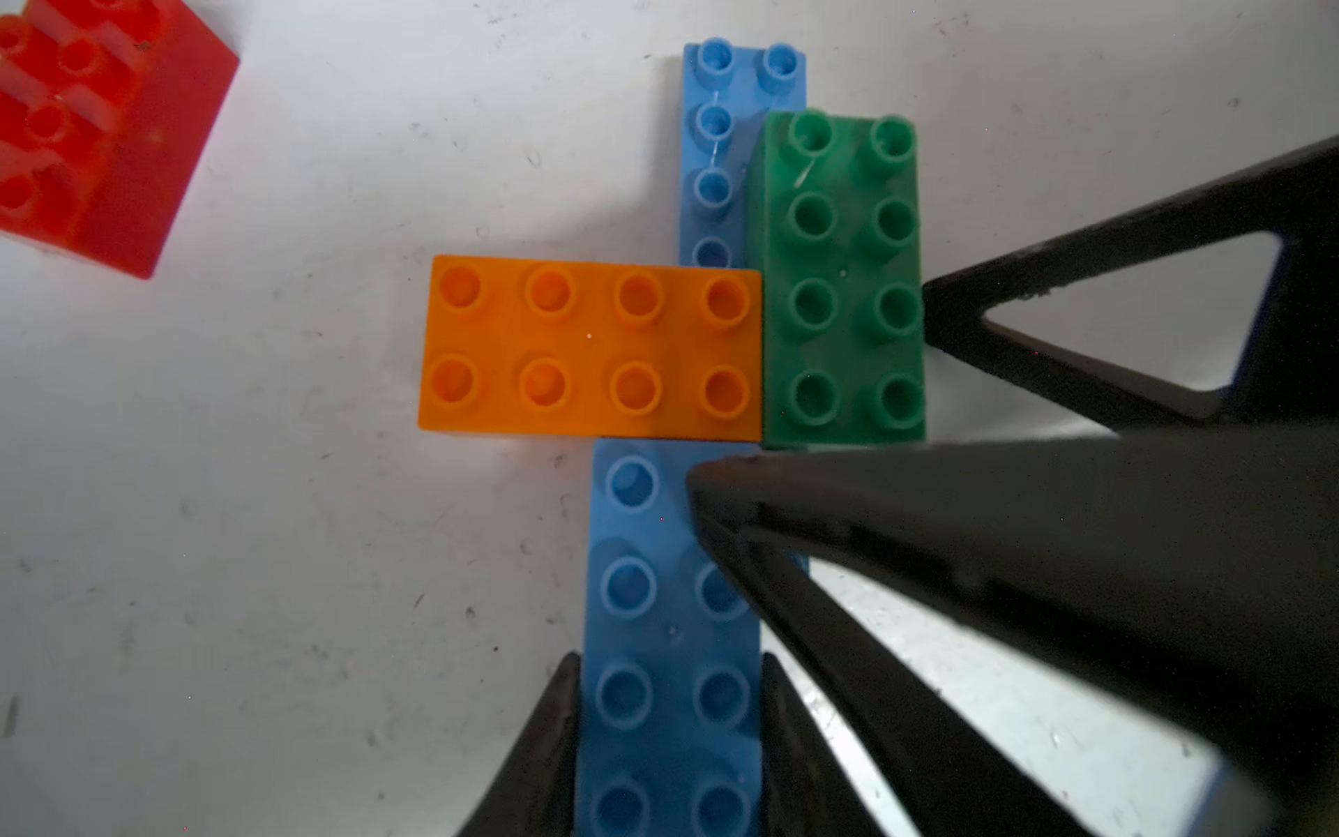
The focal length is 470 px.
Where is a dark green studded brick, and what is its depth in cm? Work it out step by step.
Position in the image: (834, 228)
Edge pixels: (763, 280), (920, 273)
Span in pixels = √((920 − 763)² + (280 − 273)²) = 157 px
Physical span ≈ 3.1 cm
Depth = focal length × physical span / span in pixels = 470 × 3.1 / 157 = 9.3 cm
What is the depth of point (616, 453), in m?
0.086
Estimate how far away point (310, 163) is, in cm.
12.9
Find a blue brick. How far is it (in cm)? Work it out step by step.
Position in the image: (671, 754)
Edge pixels: (585, 637), (759, 643)
Span in pixels = √((759 − 585)² + (643 − 637)²) = 174 px
Physical span ≈ 3.1 cm
Depth = focal length × physical span / span in pixels = 470 × 3.1 / 174 = 8.4 cm
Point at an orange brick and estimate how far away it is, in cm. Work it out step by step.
Position in the image: (565, 347)
Edge pixels: (425, 342), (760, 357)
Span in pixels = √((760 − 425)² + (357 − 342)²) = 335 px
Physical span ≈ 6.2 cm
Depth = focal length × physical span / span in pixels = 470 × 6.2 / 335 = 8.7 cm
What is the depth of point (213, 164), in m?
0.127
